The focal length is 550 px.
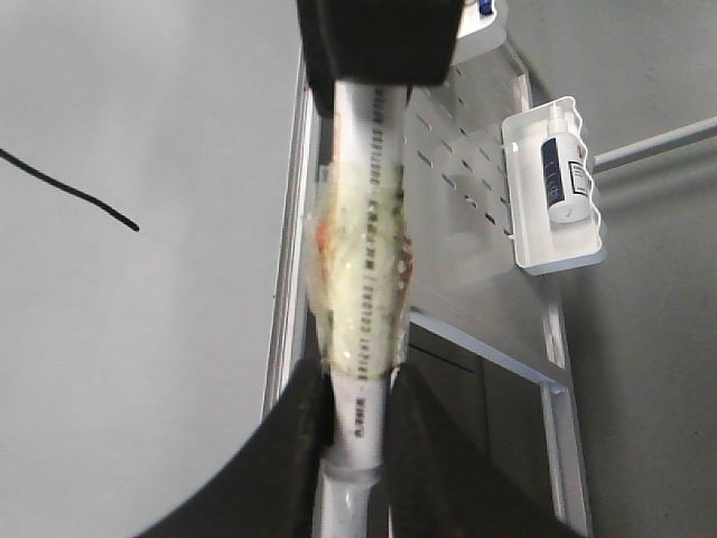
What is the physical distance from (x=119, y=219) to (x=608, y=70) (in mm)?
1180

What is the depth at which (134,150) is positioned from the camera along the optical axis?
22.1 centimetres

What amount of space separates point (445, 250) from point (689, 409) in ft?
2.160

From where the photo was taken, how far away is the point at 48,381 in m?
0.175

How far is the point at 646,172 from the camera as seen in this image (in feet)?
3.409

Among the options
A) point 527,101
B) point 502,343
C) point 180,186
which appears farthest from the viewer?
point 527,101

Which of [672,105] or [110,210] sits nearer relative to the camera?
[110,210]

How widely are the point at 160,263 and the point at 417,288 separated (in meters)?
0.197

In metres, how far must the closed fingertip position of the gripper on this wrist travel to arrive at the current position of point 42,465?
0.113

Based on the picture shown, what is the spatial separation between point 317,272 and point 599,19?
4.335 feet

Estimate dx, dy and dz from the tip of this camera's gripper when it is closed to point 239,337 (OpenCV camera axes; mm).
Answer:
(-52, 7, 126)

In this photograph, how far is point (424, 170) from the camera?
452 millimetres

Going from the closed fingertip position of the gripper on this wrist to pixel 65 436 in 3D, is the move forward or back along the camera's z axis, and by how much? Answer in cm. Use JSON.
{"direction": "forward", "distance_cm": 5.9}

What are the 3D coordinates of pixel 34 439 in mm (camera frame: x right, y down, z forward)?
(-98, 58, 168)

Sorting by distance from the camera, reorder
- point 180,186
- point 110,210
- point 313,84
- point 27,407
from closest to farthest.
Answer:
point 313,84 → point 27,407 → point 110,210 → point 180,186

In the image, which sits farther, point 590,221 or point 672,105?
point 672,105

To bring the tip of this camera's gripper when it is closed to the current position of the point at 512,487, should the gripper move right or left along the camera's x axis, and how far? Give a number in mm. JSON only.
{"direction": "right", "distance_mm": 20}

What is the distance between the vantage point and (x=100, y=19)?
22.3 cm

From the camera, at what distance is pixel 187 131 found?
0.247 meters

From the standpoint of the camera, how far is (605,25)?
1201 mm

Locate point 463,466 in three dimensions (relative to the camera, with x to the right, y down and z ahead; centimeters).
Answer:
(1.4, 3.0, 7.6)

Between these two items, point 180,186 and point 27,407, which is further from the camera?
point 180,186

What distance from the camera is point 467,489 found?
0.071 m

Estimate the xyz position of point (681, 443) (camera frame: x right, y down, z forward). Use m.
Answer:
(0.495, 0.302, 0.855)

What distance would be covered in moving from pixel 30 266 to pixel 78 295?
0.70 inches

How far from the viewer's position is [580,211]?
56.4cm
